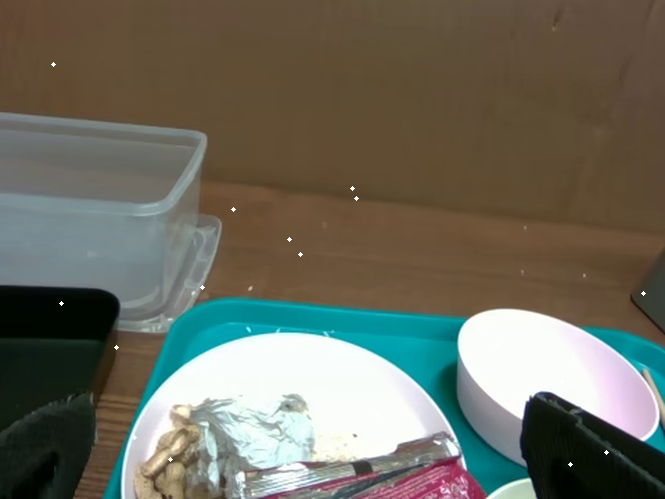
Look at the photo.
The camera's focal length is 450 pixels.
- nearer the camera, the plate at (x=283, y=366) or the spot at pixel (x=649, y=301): The plate at (x=283, y=366).
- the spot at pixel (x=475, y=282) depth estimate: 18.6 inches.
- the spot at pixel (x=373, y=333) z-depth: 14.7 inches.
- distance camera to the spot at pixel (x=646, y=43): 20.9 inches.
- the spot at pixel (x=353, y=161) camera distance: 23.7 inches.
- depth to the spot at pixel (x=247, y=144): 23.4 inches.
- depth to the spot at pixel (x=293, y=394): 11.7 inches.
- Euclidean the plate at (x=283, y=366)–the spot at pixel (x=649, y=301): 15.0 inches.
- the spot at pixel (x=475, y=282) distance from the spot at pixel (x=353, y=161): 9.1 inches.
